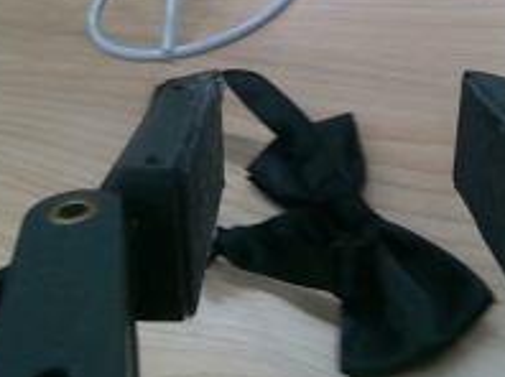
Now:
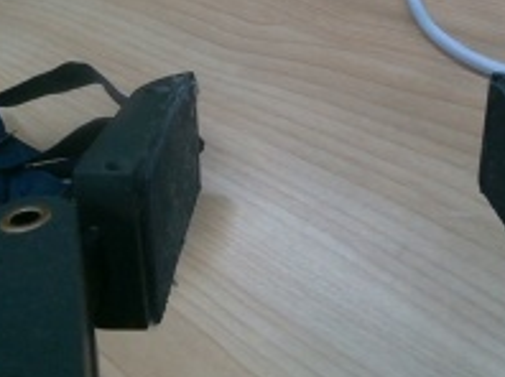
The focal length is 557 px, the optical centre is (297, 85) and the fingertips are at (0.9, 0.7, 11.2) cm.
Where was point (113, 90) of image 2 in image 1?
out of view
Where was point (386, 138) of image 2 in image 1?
[51, 108]
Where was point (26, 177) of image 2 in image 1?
out of view
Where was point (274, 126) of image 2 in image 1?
out of view
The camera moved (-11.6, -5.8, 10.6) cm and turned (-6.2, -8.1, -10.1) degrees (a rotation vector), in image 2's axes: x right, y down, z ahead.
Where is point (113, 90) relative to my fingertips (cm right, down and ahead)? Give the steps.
Match in image 1: out of view, so can't triangulate
Depth by eye ≈ 19.8 cm
Right of the camera = (x − centre x) × depth / focal length = (113 − 297) × 19.8 / 557 = -6.5 cm
Down from the camera = (y − centre y) × depth / focal length = (90 − 85) × 19.8 / 557 = 0.2 cm
Offset = (right, down, depth) − fingertips = (-6.5, 0.2, 19.8) − (0.9, 0.7, 11.2) = (-7.4, -0.5, 8.6) cm
Between the fingers? no
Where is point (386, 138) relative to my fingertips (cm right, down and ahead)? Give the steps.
Match in image 1: (51, 108)
Lens distortion: small
With the camera's turn undone = (51, 108) rotated by (6.2, 8.1, 10.1) degrees = (144, 13)
Shift in x = 144 − 386 = -242 px
Pixels from centre = 144 − 297 = -153 px
Depth = (focal length × move right − pixels from centre × move ahead) / shift = (557 × (-11.6) − (-153) × 10.6) / (-242) = (-6461.2 − (-1621.8)) / (-242) = -4839.4 / (-242) = 20.0 cm
Right of the camera = (x − centre x) × depth / focal length = (386 − 297) × 20.0 / 557 = 3.2 cm
Down from the camera = (y − centre y) × depth / focal length = (138 − 85) × 20.0 / 557 = 1.9 cm
Offset = (right, down, depth) − fingertips = (3.2, 1.9, 20.0) − (0.9, 0.7, 11.2) = (2.3, 1.2, 8.8) cm
Between the fingers? no
